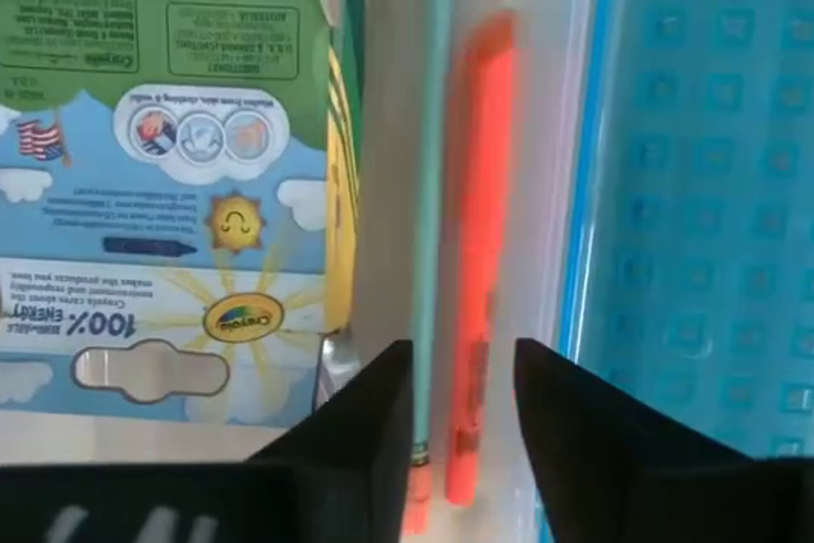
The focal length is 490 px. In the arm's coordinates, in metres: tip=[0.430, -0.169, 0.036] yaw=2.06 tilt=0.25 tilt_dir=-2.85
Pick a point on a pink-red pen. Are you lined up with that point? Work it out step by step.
Pink-red pen: at (483, 228)
Going straight down, the gripper lands at: (454, 327)
Gap right in the picture ≈ 0.007 m
Gap up in the picture ≈ 0.028 m
Picture right, in the arm's axes = (cos(yaw), sin(yaw)) = (cos(2.06), sin(2.06)) = (-0.470, 0.883)
Picture up, in the arm's axes = (-sin(yaw), cos(yaw)) = (-0.883, -0.470)
Move = gap right * picture right + gap up * picture up = 0.007 * (-0.470, 0.883) + 0.028 * (-0.883, -0.470) = (-0.028, -0.007) m
New position = tip + move = (0.430, -0.169) + (-0.028, -0.007) = (0.402, -0.176) m
Length of the move = sqrt((-0.028)^2 + (-0.007)^2) = 0.029 m
Lined up (within 0.02 m)? 0.029 >= 0.02, so no
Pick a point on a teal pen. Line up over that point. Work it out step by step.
Teal pen: at (428, 200)
Going straight down, the gripper lands at: (454, 327)
Gap right in the picture ≈ -0.007 m
Gap up in the picture ≈ 0.036 m
Picture right, in the arm's axes = (cos(yaw), sin(yaw)) = (cos(2.06), sin(2.06)) = (-0.470, 0.883)
Picture up, in the arm's axes = (-sin(yaw), cos(yaw)) = (-0.883, -0.470)
Move = gap right * picture right + gap up * picture up = -0.007 * (-0.470, 0.883) + 0.036 * (-0.883, -0.470) = (-0.028, -0.023) m
New position = tip + move = (0.430, -0.169) + (-0.028, -0.023) = (0.402, -0.192) m
Length of the move = sqrt((-0.028)^2 + (-0.023)^2) = 0.036 m
Lined up before moving (within 0.02 m)? 0.036 >= 0.02, so no
